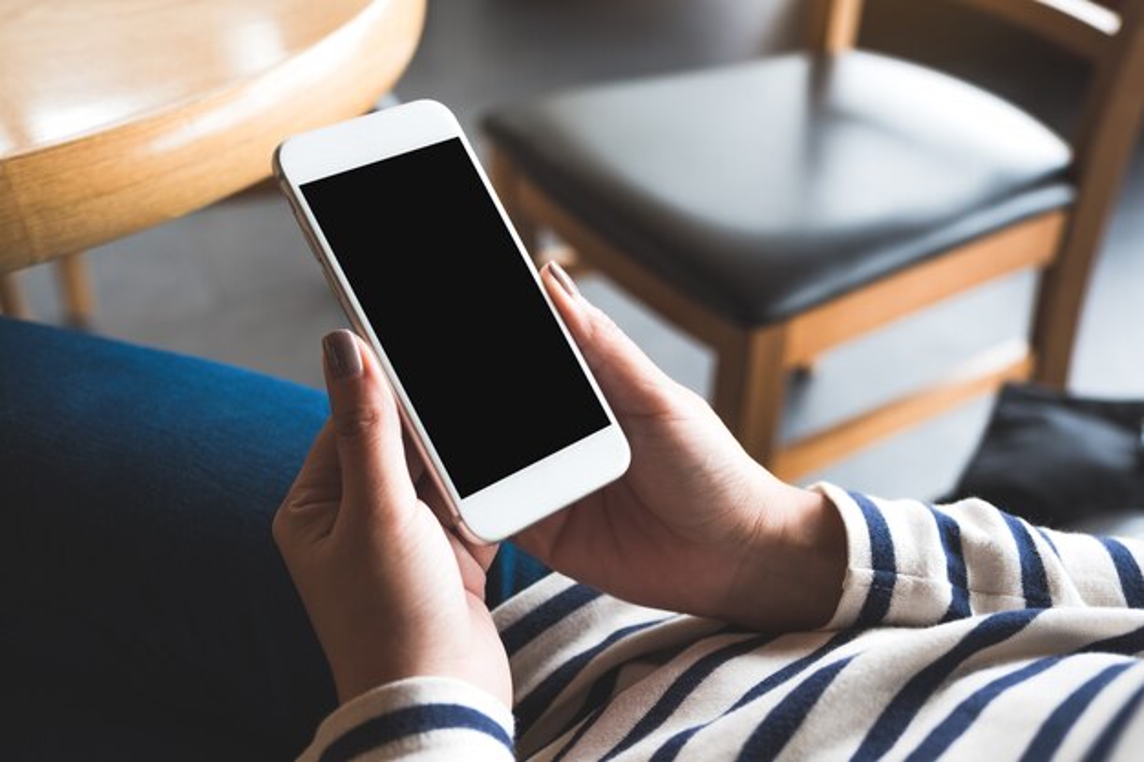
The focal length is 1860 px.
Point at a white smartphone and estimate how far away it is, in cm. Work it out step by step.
Position in the image: (454, 317)
Edges: (344, 123), (560, 507)
Apparent size = sqrt((560 - 344)^2 + (507 - 123)^2) = 441 px
Actual size ≈ 13.0 cm
Distance from the camera = focal length * actual size / apparent size = 1860 * 13.0 / 441 = 54.8 cm
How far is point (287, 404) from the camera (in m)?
0.635
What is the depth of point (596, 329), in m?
0.556
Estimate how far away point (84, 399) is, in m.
0.610
